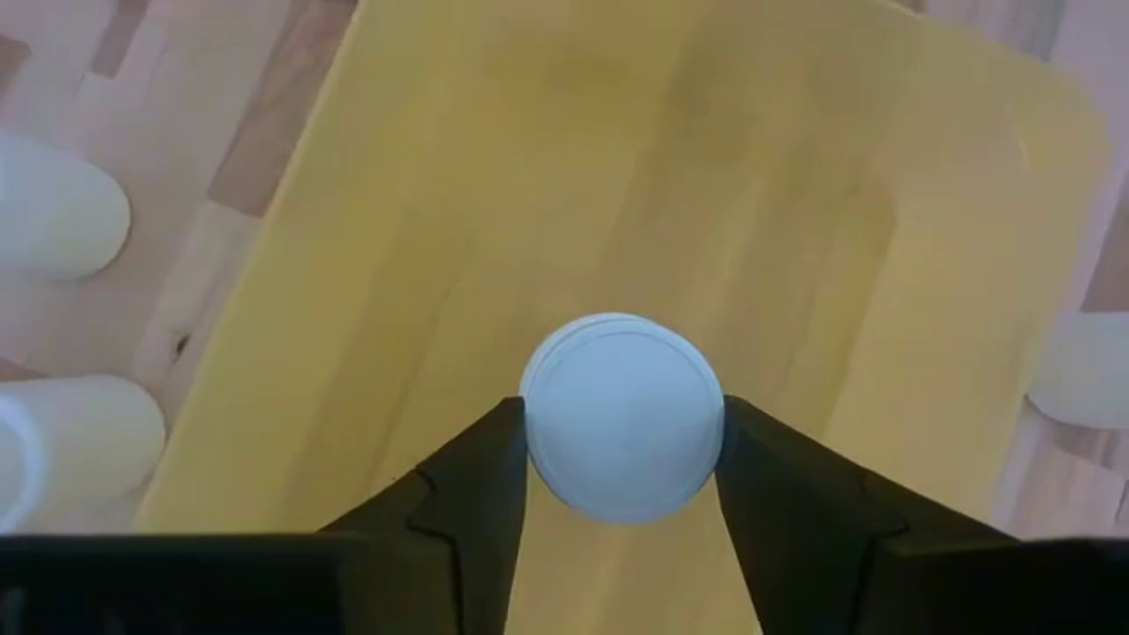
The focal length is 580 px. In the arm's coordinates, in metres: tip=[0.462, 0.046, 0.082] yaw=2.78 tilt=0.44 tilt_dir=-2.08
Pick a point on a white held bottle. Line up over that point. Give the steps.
White held bottle: at (620, 440)
Going straight down, the gripper lands at: (623, 419)
Error right in the image ≈ -0.002 m
Error up in the image ≈ -0.003 m
Image right, in the arm's axes = (cos(yaw), sin(yaw)) = (cos(2.78), sin(2.78)) = (-0.935, 0.354)
Image up, in the arm's axes = (-sin(yaw), cos(yaw)) = (-0.354, -0.935)
Move = error right × image right + error up × image up = -0.002 × (-0.935, 0.354) + (-0.003) × (-0.354, -0.935) = (0.003, 0.002) m
Target = tip + move = (0.462, 0.046) + (0.003, 0.002) = (0.465, 0.048) m
Length of the move = √(0.003² + 0.002²) = 0.004 m
Lined up already (within 0.02 m)? 0.004 < 0.02, so yes
